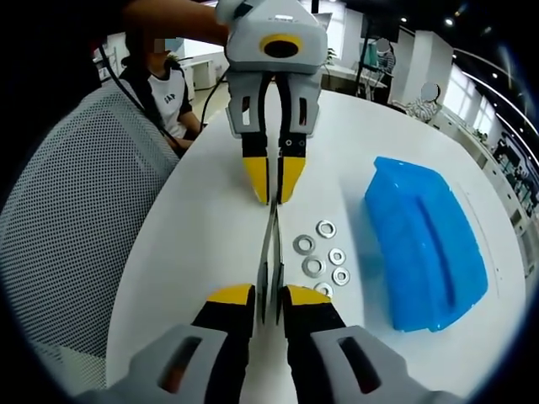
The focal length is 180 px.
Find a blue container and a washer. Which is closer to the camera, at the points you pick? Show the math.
Blue container: pixel (419, 260), depth: about 8.8 cm
Washer: pixel (304, 237), depth: about 15.3 cm
Compare the depths: 8.8 < 15.3
Closer to the camera: blue container
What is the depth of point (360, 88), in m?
1.68
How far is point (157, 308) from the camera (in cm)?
10.3
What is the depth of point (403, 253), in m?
0.11
